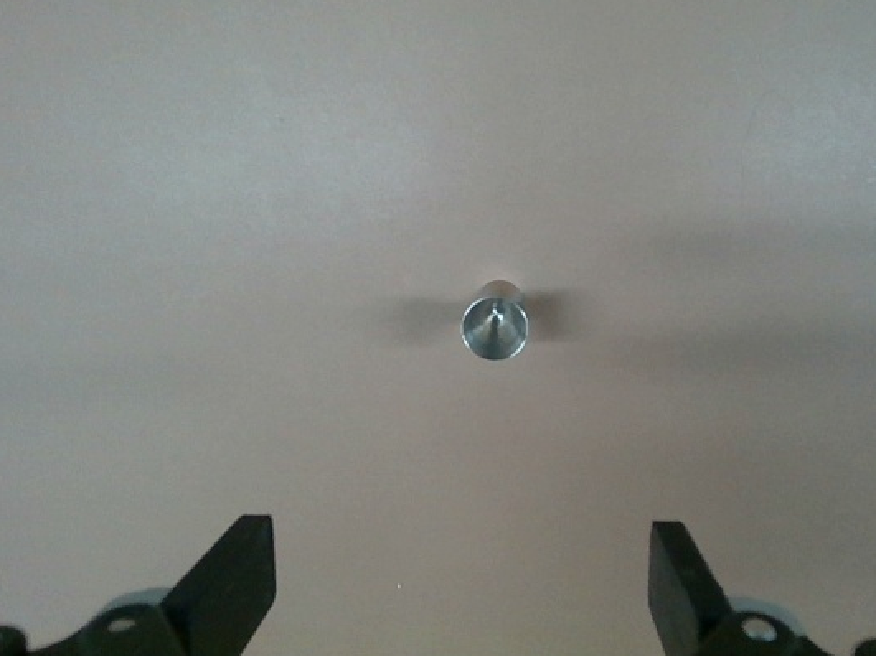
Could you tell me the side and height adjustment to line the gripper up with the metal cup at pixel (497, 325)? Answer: right 0.2 in, up 1.0 in
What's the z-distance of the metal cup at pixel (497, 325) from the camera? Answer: 18.7 in
